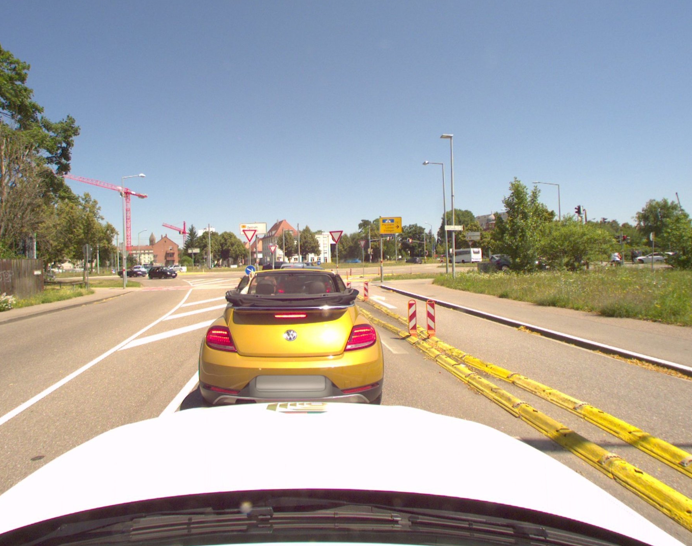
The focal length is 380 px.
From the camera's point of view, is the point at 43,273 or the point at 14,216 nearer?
the point at 14,216

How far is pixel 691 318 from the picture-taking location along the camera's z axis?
27.3ft

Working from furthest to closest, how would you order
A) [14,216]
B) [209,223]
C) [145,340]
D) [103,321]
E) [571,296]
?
[209,223], [14,216], [571,296], [103,321], [145,340]

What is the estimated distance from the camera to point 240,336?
11.0 feet

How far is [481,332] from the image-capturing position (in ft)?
27.8

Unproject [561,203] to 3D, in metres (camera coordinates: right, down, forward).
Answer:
(24.93, -8.22, 48.84)

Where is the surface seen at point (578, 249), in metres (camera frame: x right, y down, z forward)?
(13.81, -1.47, 25.32)

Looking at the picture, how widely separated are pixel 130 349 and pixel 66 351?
50.2 inches

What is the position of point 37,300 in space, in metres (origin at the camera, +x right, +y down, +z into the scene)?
(-13.85, 1.25, 15.14)

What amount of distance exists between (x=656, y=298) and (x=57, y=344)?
12.8 metres

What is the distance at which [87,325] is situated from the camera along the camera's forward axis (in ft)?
31.7

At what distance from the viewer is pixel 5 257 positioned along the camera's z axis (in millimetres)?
14593

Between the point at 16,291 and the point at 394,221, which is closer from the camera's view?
the point at 16,291

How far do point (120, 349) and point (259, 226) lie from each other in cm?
1924

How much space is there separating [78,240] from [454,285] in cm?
3367

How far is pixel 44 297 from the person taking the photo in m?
15.5

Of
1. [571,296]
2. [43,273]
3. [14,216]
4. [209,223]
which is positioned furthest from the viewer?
[209,223]

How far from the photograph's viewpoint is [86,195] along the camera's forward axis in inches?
1308

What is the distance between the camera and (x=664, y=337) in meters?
7.19

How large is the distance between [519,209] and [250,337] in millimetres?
25023

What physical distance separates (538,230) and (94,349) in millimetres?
26647

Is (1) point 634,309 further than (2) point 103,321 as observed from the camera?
No

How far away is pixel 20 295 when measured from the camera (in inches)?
581
